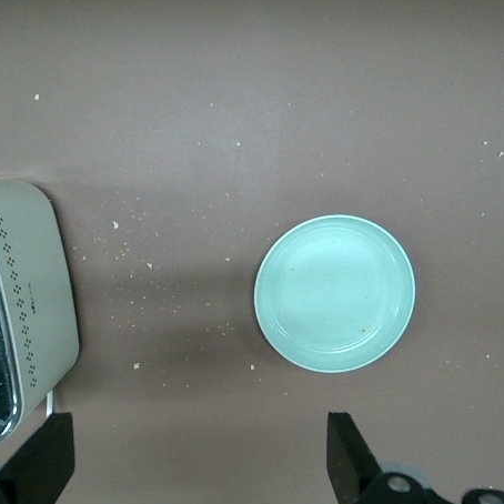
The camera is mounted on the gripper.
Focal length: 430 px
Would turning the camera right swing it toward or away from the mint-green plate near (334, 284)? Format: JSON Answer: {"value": "toward"}
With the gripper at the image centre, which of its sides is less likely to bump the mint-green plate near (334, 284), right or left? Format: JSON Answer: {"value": "left"}
